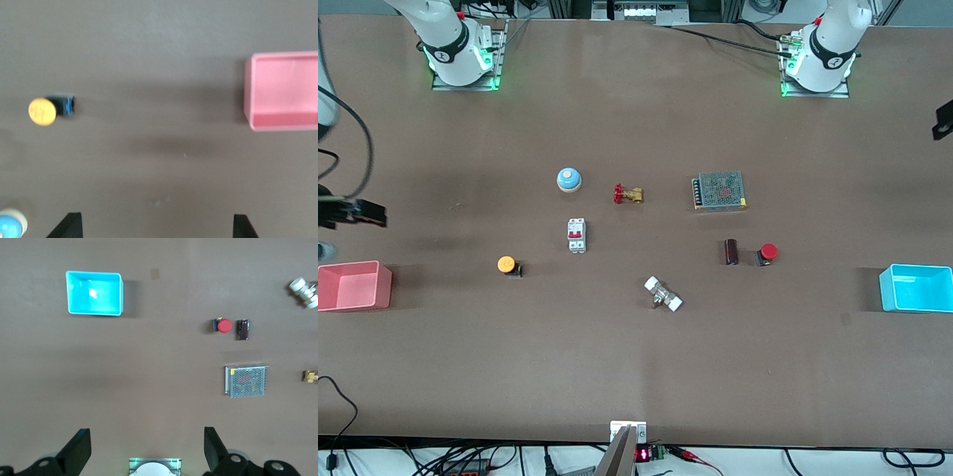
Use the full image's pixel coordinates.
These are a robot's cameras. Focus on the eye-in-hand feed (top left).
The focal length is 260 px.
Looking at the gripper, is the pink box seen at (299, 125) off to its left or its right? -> Right, no doubt.
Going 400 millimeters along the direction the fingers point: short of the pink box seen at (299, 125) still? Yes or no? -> no
